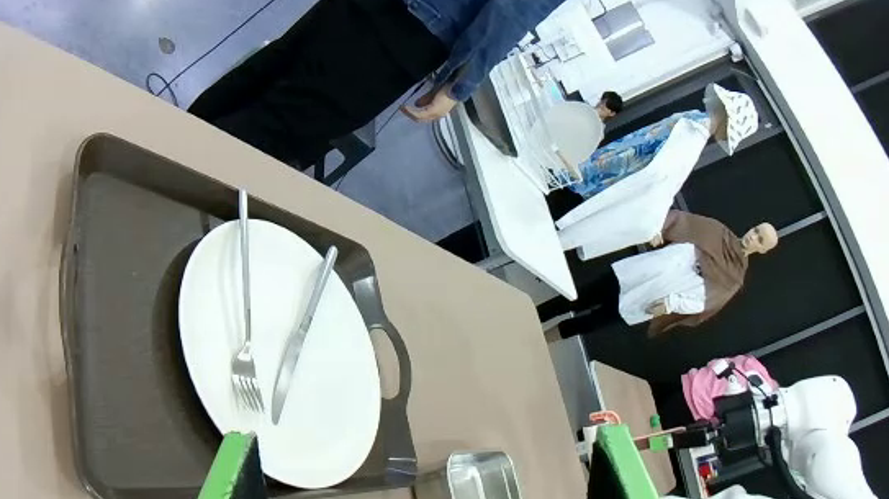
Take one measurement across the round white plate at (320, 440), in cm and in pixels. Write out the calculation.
Physical size ~ 25.2 cm
Opposite edges: (216, 228), (342, 480)
Size in the image = sqrt((342 - 216)**2 + (480 - 228)**2) = 282 px
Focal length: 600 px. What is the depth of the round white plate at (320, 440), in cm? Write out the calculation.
Distance = focal length * physical size / size in the image = 600 * 25.2 / 282 = 53.6 cm
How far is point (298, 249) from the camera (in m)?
0.594
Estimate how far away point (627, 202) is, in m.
2.078
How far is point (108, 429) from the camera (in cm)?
35.9
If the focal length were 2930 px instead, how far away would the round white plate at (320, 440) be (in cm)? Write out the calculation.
Distance = focal length * physical size / size in the image = 2930 * 25.2 / 282 = 261.8 cm
